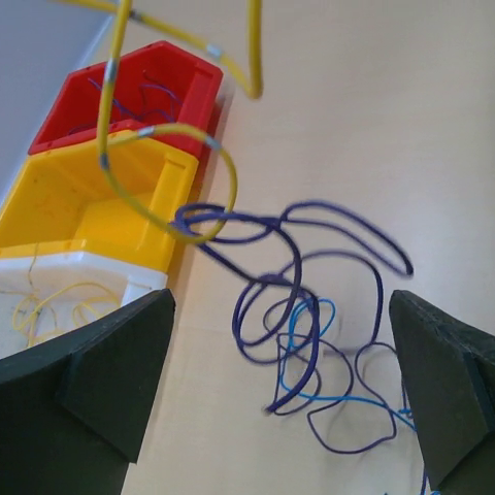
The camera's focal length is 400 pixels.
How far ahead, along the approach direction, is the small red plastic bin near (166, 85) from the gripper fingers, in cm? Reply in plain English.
That'd be 36 cm.
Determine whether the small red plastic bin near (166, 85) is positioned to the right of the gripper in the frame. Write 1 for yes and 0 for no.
0
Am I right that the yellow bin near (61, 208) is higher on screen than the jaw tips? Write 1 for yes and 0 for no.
1.
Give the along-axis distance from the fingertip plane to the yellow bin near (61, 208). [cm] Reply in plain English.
I'd say 23 cm.
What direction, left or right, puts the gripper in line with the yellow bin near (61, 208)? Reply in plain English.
Left, I think.
